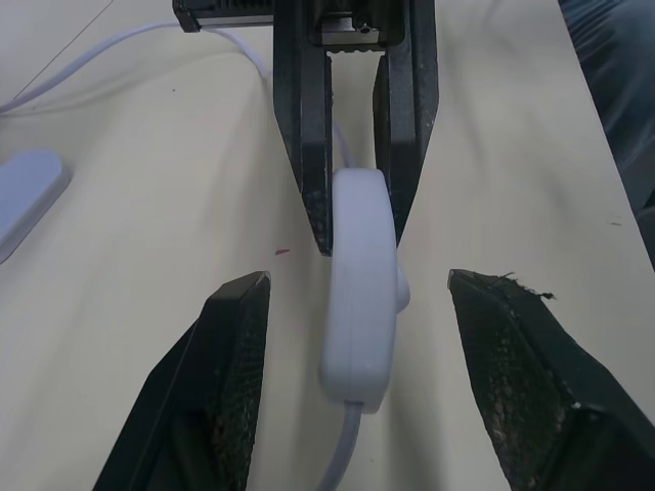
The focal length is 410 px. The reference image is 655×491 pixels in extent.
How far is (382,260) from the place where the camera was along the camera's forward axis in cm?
8.0

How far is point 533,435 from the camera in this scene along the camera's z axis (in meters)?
0.064

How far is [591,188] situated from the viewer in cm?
20.0

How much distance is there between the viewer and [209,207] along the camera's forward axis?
0.213m

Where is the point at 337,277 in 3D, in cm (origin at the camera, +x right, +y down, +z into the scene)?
(0.2, 0.6, 8.2)

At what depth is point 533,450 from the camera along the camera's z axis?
64 millimetres

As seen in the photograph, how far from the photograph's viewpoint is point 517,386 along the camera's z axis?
0.069 m

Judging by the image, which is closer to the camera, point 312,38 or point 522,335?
point 522,335

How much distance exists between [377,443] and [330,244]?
0.086 metres

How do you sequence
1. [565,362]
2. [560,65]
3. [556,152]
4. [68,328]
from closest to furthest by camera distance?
[565,362] → [68,328] → [556,152] → [560,65]

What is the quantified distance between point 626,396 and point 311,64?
3.78 inches

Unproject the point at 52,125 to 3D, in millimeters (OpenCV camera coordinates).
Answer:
(-183, -81, 264)

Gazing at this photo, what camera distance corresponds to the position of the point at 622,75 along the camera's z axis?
49.4 cm

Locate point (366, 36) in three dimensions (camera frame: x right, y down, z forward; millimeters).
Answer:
(11, -61, 116)

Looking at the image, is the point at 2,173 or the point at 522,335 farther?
the point at 2,173

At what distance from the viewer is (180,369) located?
65mm

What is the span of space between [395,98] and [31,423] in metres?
0.179

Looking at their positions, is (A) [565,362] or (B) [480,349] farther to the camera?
(B) [480,349]

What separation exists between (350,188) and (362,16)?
0.179 feet

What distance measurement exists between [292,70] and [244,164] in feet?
0.426

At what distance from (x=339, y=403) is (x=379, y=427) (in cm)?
7.7

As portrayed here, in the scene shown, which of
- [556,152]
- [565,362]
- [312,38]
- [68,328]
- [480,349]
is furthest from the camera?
[556,152]

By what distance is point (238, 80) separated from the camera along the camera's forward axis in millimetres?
274
